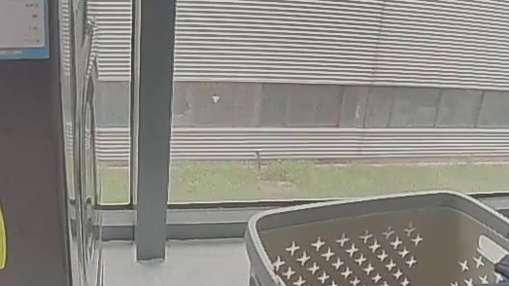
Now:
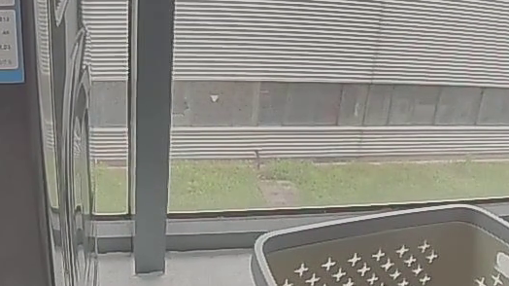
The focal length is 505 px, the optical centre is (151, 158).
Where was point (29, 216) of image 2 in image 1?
[51, 178]
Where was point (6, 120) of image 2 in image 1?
[34, 91]
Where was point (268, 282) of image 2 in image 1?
[261, 257]
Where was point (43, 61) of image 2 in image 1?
[64, 42]
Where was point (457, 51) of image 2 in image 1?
[448, 49]
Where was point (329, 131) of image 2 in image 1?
[324, 126]
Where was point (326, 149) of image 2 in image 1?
[322, 143]
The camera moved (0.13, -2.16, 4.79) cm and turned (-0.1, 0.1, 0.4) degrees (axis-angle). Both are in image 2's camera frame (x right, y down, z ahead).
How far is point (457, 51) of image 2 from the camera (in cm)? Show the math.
In image 1: (448, 49)
Lens distortion: too large to triangulate
Estimated depth ~ 109.3 cm
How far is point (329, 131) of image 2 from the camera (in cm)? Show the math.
In image 1: (324, 126)
Lens distortion: too large to triangulate
Estimated depth ~ 115.6 cm
